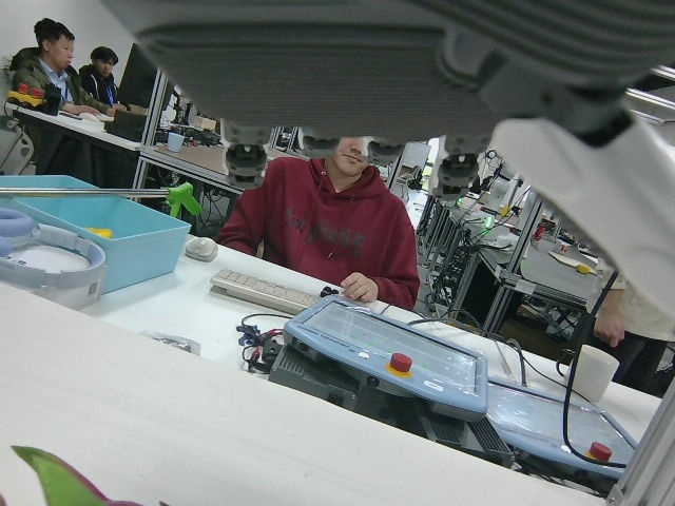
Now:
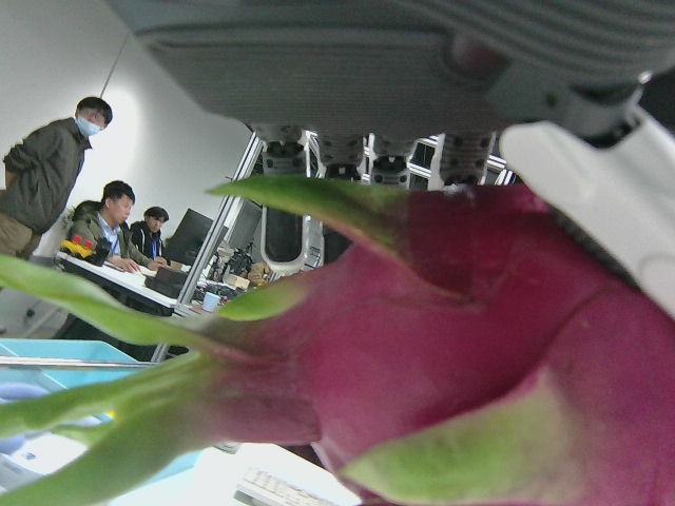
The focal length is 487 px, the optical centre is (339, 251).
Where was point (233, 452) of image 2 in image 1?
[208, 261]
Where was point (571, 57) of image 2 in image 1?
on the gripper
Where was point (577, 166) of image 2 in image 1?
moved
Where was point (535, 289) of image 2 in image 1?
out of view
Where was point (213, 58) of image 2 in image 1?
on the gripper
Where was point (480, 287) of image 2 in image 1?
out of view
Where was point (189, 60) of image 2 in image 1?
on the gripper
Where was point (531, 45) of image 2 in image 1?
on the gripper
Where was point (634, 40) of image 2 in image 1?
on the gripper
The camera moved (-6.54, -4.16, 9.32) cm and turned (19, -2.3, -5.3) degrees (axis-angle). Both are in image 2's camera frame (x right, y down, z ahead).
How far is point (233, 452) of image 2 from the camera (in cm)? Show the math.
In image 1: (208, 261)
Lens distortion: small
Corrected for the turn = (208, 261) rotated by (-19, 2.3, 5.3) degrees = (214, 416)
Shift in y = 416 - 452 = -36 px
Pixels from centre = 416 - 251 = 165 px
Depth = (focal length · move down - pixels from centre · move ahead) / shift = (487 · (-4.16) - 165 · 9.32) / (-36) = (-2025.92 - 1537.8) / (-36) = -3563.72 / (-36) = 99.0 cm
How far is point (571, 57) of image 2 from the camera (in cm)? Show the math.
In image 1: it moves with the camera, so can't triangulate
Estimated depth ≈ 6.5 cm
